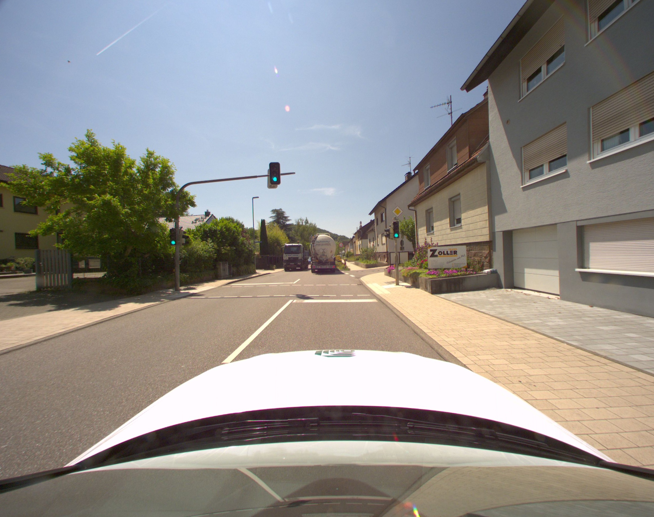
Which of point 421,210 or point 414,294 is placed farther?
point 421,210

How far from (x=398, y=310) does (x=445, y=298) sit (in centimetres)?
241

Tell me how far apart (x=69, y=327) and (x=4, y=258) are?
2195cm

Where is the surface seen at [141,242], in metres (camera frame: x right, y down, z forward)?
(-8.95, -0.66, 11.51)

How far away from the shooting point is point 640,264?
16.6ft

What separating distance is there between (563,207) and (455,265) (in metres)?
4.10

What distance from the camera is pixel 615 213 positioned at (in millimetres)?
5375

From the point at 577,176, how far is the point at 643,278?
272 centimetres

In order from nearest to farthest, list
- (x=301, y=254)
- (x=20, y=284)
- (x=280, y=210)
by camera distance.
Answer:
(x=20, y=284)
(x=301, y=254)
(x=280, y=210)

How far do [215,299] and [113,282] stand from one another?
196 inches

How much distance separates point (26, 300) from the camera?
28.2 feet

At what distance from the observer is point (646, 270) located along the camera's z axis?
4.95 m

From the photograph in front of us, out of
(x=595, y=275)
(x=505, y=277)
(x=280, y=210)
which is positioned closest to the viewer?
(x=595, y=275)

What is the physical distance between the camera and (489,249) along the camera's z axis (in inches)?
384

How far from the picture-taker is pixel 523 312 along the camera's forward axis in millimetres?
5779

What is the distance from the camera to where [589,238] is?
6067 mm

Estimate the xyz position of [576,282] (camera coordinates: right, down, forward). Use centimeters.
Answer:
(633, 65, 632)

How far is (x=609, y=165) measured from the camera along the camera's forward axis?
5442 millimetres

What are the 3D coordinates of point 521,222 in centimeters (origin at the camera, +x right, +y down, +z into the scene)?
(627, -113, 806)

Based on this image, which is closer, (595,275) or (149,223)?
(595,275)

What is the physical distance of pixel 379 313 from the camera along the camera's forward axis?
6568 mm

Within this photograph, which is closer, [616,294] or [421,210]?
[616,294]

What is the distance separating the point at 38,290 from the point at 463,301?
54.5 ft
